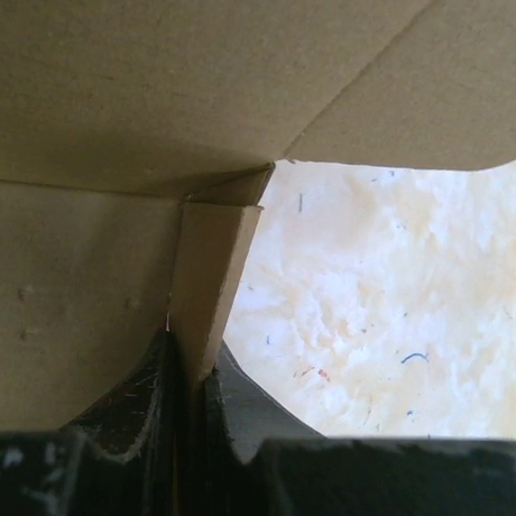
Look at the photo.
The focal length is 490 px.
Input: What direction, left or right, puts the gripper in line with the box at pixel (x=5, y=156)? Tell me briefly.
Output: Left!
Input: find the forward offset of the box from the fingertips along the gripper's axis
Tell me briefly.
Output: Something like 1.1 centimetres.
